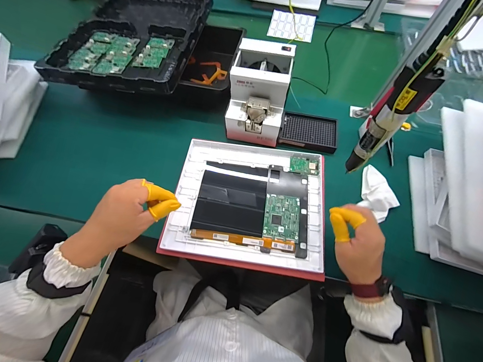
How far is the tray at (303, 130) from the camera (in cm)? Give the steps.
Edge pixels: (280, 129), (336, 139)
Actual size ≈ 14.2 cm
Size in the image = √((336 - 280)² + (139 - 129)²) = 57 px
Focal length ≈ 220 px
Depth = focal length · actual size / size in the image = 220 · 14.2 / 57 = 54.8 cm
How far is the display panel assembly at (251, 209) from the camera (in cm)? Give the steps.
Edge pixels: (174, 192), (324, 217)
Actual size ≈ 32.5 cm
Size in the image = √((324 - 174)² + (217 - 192)²) = 152 px
Depth = focal length · actual size / size in the image = 220 · 32.5 / 152 = 47.0 cm
